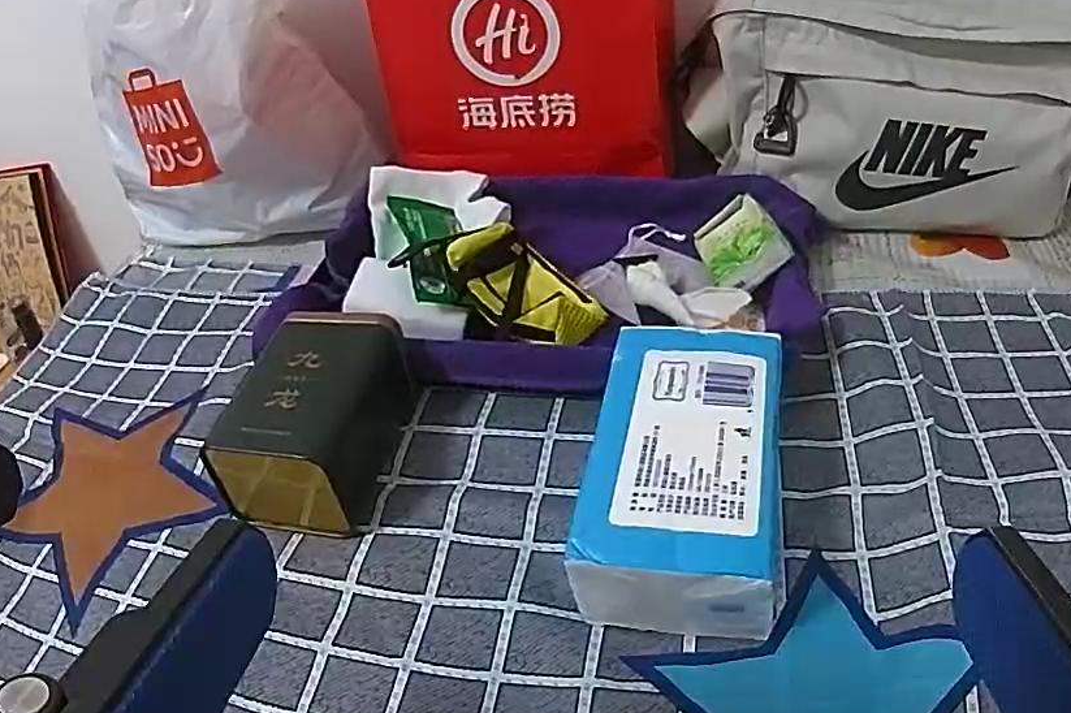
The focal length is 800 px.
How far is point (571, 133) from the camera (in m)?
0.625
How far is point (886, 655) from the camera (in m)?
0.321
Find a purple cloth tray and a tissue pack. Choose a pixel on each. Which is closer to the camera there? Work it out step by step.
Purple cloth tray: pixel (574, 220), depth ≈ 63.7 cm
Tissue pack: pixel (676, 519), depth ≈ 33.4 cm
Comparison: 33.4 < 63.7
Answer: tissue pack
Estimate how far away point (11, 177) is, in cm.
81.0
